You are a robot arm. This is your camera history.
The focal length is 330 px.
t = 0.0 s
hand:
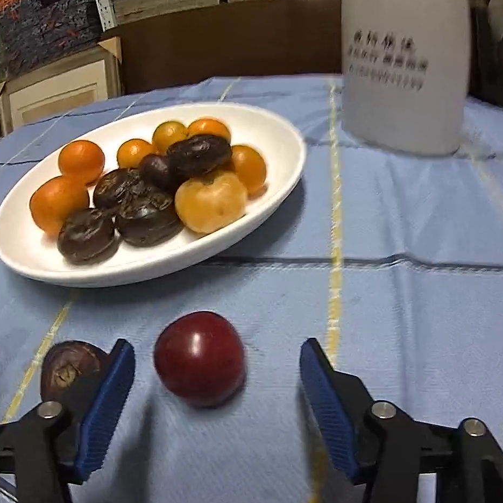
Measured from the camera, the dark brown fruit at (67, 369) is 5 in away.
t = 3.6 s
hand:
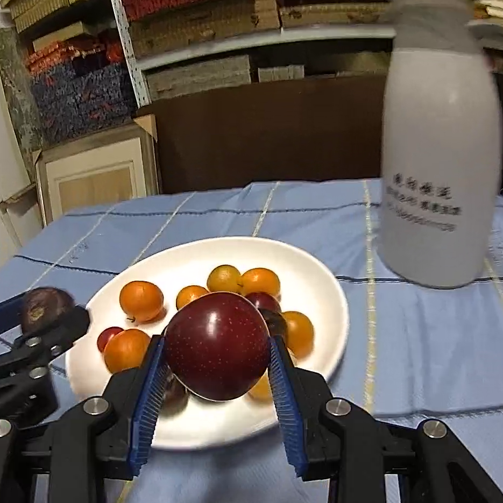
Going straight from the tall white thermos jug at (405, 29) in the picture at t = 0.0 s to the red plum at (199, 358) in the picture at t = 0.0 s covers 12 in.
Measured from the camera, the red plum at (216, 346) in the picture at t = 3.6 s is 4 in away.
